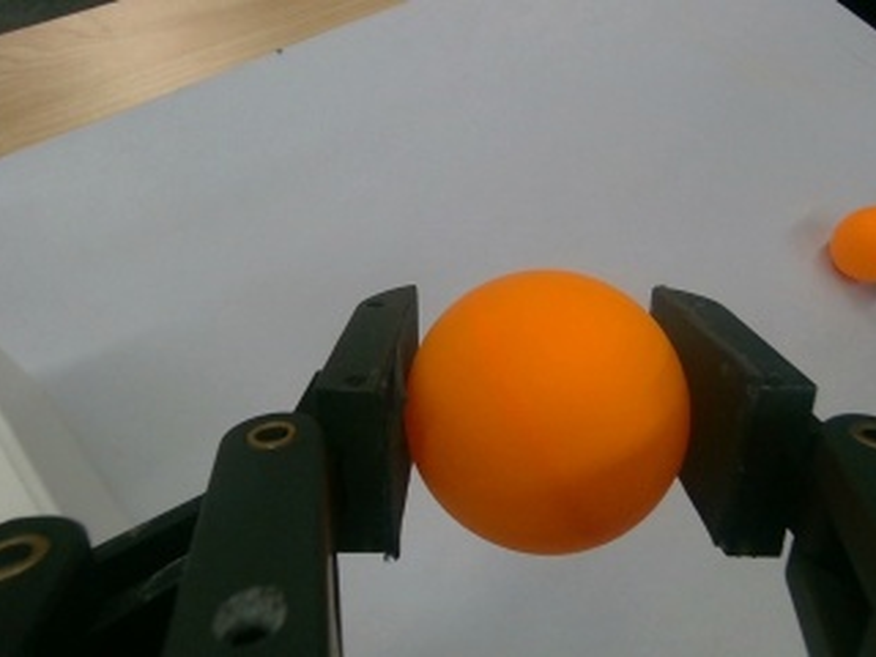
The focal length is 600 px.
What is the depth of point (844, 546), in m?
0.065
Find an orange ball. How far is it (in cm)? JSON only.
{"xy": [548, 409], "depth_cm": 8.0}
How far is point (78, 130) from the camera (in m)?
0.284
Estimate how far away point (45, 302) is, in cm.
24.5
